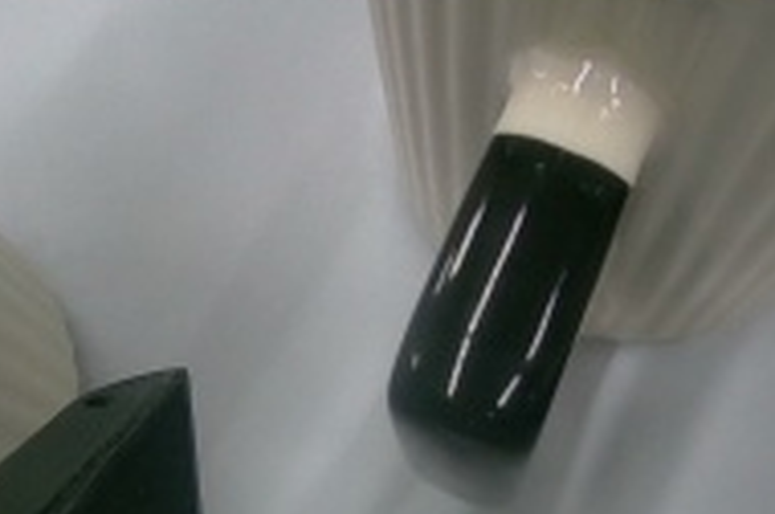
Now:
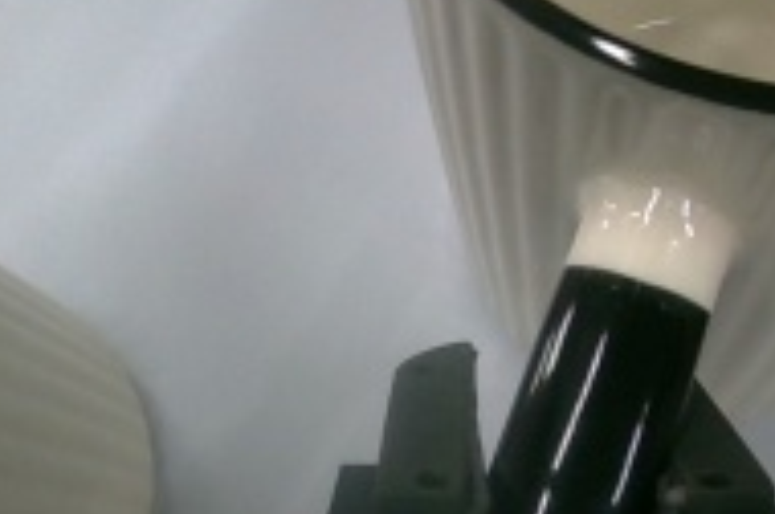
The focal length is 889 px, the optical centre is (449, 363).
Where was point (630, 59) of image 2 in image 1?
moved
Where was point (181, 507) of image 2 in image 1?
hidden
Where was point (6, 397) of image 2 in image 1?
out of view
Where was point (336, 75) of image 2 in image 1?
[272, 1]
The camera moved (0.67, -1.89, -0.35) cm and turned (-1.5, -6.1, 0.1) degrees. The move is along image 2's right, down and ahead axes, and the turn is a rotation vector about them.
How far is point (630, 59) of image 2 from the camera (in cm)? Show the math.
In image 1: it moved, so can't triangulate
Estimated depth ≈ 5.7 cm
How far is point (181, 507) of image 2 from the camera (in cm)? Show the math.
In image 1: hidden, so can't triangulate
Estimated depth ≈ 16.7 cm
